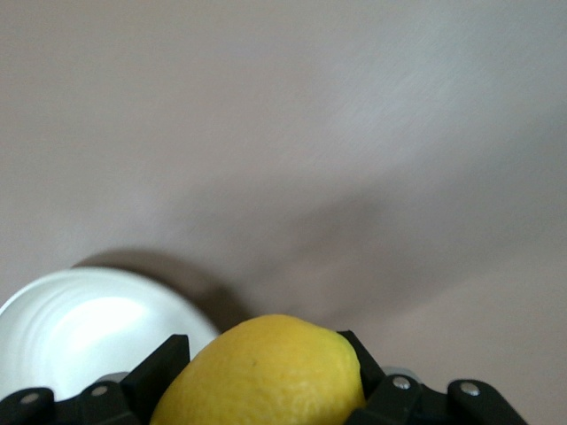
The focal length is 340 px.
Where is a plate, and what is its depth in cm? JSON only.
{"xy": [81, 325], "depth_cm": 26.2}
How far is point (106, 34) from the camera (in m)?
0.23
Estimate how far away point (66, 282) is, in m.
0.26
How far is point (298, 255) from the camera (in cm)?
23.9
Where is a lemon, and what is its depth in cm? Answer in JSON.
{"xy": [278, 369], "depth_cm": 11.1}
